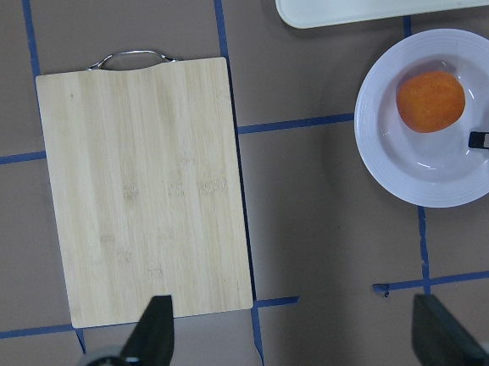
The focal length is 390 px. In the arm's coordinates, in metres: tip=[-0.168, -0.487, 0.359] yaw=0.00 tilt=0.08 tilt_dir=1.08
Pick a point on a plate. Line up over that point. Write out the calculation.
Plate: pixel (430, 170)
Where the gripper would land: (260, 195)
Offset right in the image ≈ 0.224 m
Offset up in the image ≈ 0.029 m
Image right, in the arm's axes = (cos(yaw), sin(yaw)) = (cos(0.00), sin(0.00)) = (1.000, 0.000)
Image up, in the arm's axes = (-sin(yaw), cos(yaw)) = (0.000, 1.000)
Move = offset right × image right + offset up × image up = 0.224 × (1.000, 0.000) + 0.029 × (0.000, 1.000) = (0.224, 0.029) m
New position = tip + move = (-0.168, -0.487) + (0.224, 0.029) = (0.056, -0.458) m
Distance to move = √(0.224² + 0.029²) = 0.226 m
Lined up before moving (within 0.02 m)? 0.226 ≥ 0.02, so no
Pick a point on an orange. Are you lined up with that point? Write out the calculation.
Orange: pixel (430, 101)
Where the gripper would land: (260, 195)
Offset right in the image ≈ 0.198 m
Offset up in the image ≈ 0.114 m
Image right, in the arm's axes = (cos(yaw), sin(yaw)) = (cos(0.00), sin(0.00)) = (1.000, 0.000)
Image up, in the arm's axes = (-sin(yaw), cos(yaw)) = (0.000, 1.000)
Move = offset right × image right + offset up × image up = 0.198 × (1.000, 0.000) + 0.114 × (0.000, 1.000) = (0.198, 0.114) m
New position = tip + move = (-0.168, -0.487) + (0.198, 0.114) = (0.030, -0.373) m
Distance to move = √(0.198² + 0.114²) = 0.228 m
Lined up (within 0.02 m)? 0.228 ≥ 0.02, so no
